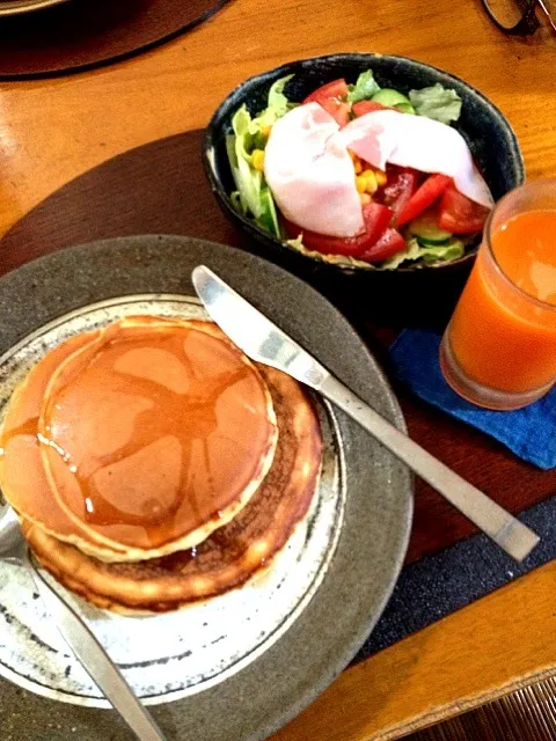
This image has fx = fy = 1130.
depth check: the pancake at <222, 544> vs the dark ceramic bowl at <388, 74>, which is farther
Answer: The dark ceramic bowl is further.
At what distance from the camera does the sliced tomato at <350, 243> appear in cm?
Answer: Close to 57.7 centimeters.
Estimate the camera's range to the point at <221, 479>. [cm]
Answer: Roughly 48.9 centimeters from the viewpoint.
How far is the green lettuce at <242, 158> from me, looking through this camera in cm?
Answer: 59.3 centimeters from the camera.
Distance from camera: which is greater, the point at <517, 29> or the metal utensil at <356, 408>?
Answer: It would be the point at <517, 29>.
